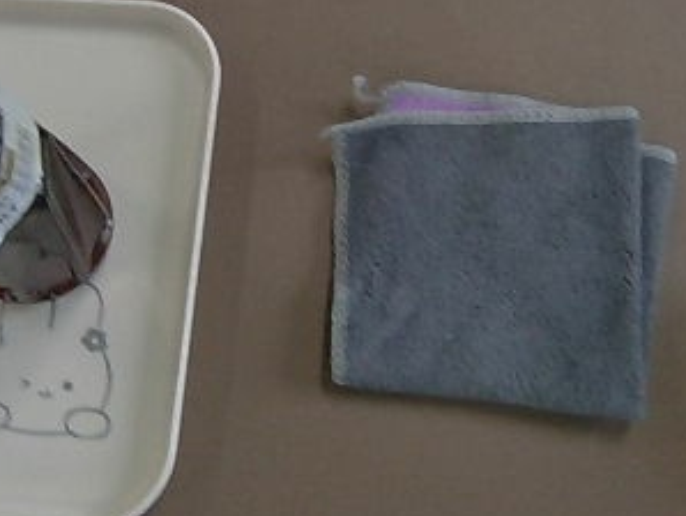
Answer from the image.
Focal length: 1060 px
What's the depth to point 539,450? Answer: I'd estimate 0.417 m.
how far away is point 328,31 from the camera in this shot Answer: Somewhere near 0.453 m.
So how far away from us is point 231,111 in this picture? Answer: Roughly 0.447 m.
Find the distance between point 231,111 and point 256,505. Answer: Close to 0.161 m.
Point 549,169 — depth? Answer: That's 0.428 m.
From this vantage point, how far off is point 535,208? Answer: That's 0.426 m.
the depth at point 254,63? Answer: Roughly 0.451 m.
What's the length of the vector from point 549,169 to point 328,31? Answer: Around 0.112 m.
